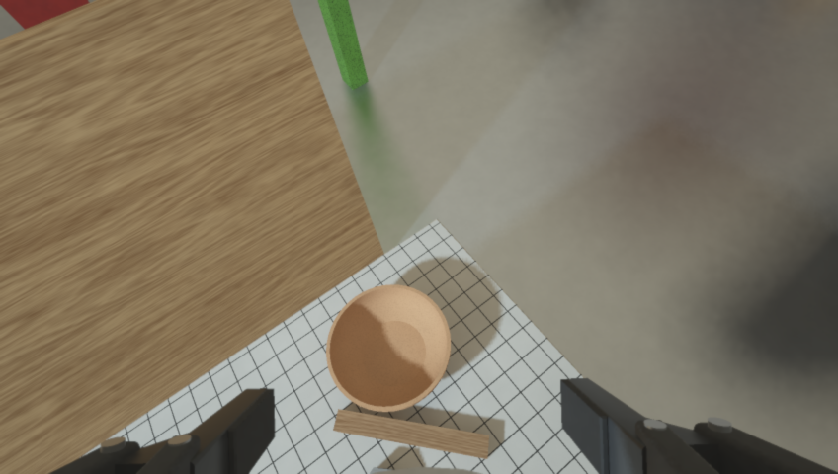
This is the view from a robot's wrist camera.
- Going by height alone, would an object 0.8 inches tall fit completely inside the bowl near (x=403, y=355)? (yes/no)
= yes
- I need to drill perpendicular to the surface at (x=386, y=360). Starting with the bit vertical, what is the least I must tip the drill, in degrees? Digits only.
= 0
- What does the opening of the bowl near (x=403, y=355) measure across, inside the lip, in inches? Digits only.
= 4.4
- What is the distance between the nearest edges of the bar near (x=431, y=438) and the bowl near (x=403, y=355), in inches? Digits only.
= 0.4
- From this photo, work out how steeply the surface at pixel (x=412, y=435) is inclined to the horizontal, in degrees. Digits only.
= 0
